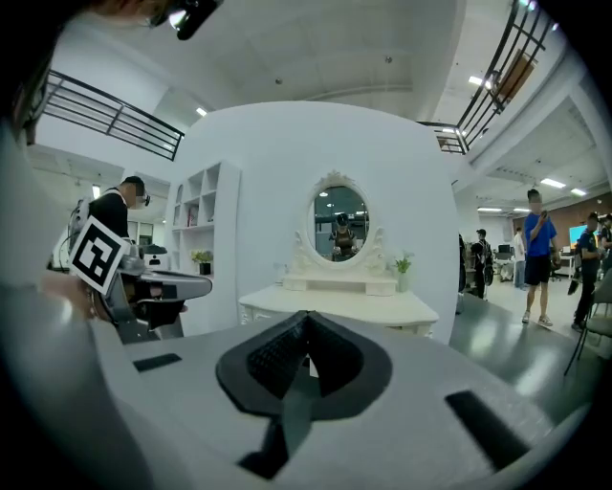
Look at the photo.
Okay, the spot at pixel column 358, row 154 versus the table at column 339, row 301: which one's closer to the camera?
The table at column 339, row 301.

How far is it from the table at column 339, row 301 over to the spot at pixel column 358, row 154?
Roughly 1044mm.

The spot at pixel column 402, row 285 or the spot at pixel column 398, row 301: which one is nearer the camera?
The spot at pixel column 398, row 301.

